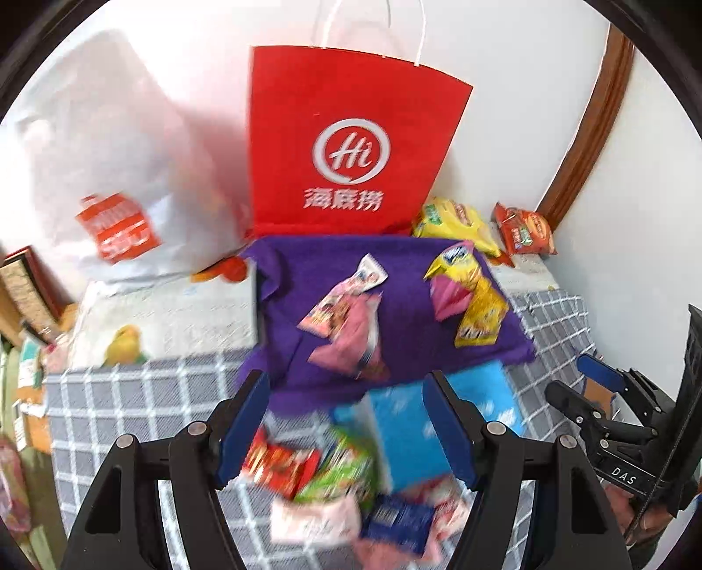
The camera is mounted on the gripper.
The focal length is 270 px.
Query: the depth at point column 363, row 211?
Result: 33.5 centimetres
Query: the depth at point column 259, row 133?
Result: 22.2 centimetres
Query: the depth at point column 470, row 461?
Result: 6.4 centimetres
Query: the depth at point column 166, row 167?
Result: 18.5 centimetres
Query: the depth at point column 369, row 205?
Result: 32.8 centimetres
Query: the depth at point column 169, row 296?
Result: 29.2 centimetres
